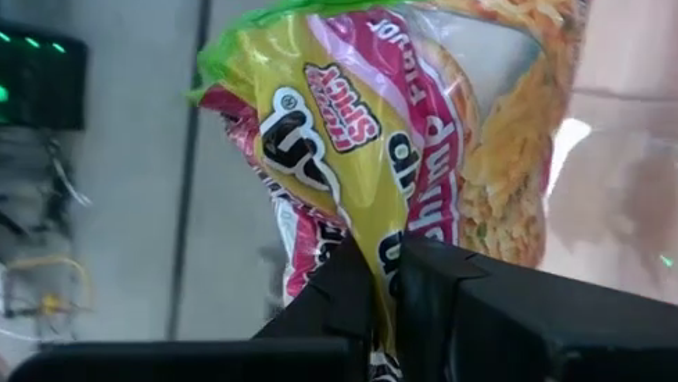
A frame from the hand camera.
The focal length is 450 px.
Question: Find the depth of the spot at (79, 178). [cm]
Answer: About 222.3 cm

Question: What distance separates the spot at (333, 284) from the camera? [cm]
Answer: About 7.5 cm

Question: What is the depth value of the spot at (45, 38)? [cm]
Answer: About 199.2 cm

Question: Guess how far the spot at (329, 34) is from the lens. [cm]
Answer: About 8.9 cm

